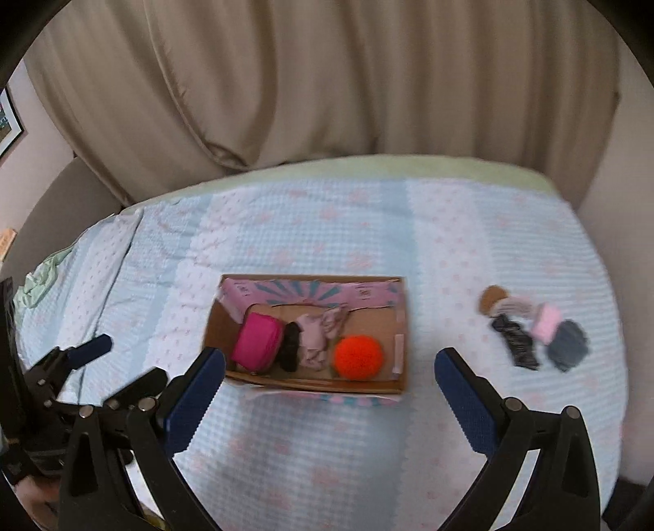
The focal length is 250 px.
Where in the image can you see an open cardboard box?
(403,338)

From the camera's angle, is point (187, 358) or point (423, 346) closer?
point (423, 346)

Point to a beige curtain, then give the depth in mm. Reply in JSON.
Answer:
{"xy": [327, 73], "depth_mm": 489}

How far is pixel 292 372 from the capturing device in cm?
38.8

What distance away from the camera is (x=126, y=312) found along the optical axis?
543 mm

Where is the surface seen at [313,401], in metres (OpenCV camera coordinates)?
(-0.021, 0.204, 0.365)

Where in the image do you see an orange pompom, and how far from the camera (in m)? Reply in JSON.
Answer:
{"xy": [359, 357], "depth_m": 0.341}

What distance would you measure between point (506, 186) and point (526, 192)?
2.41 inches

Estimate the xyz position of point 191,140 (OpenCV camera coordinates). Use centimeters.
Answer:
(-43.2, -43.0, 62.9)

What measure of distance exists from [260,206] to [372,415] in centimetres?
54.7

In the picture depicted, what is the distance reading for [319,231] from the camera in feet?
1.773

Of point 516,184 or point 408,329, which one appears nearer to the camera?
point 408,329

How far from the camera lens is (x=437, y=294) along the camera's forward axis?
41.5 centimetres

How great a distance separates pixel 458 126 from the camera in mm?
559

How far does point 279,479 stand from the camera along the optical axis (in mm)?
298

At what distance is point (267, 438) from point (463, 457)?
31.9cm

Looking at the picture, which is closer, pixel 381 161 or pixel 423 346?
pixel 423 346

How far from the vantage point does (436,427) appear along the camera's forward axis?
30.3cm

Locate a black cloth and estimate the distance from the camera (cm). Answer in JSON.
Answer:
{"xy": [290, 347], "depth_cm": 39.7}

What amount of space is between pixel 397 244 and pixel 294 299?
229mm

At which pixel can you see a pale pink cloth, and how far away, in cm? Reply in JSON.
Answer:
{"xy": [319, 332], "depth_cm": 39.4}

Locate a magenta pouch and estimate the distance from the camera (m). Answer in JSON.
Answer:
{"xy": [256, 341], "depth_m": 0.391}

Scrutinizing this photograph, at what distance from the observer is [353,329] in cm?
41.4
